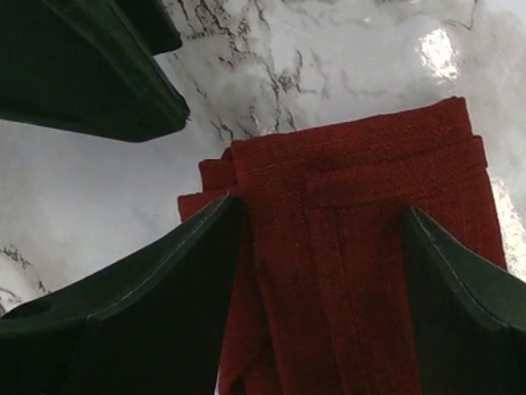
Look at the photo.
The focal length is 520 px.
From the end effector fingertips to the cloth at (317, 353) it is 0.040 meters.
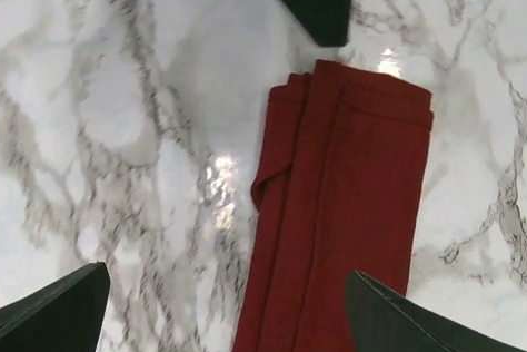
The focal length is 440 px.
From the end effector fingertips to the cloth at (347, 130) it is 0.137 meters.
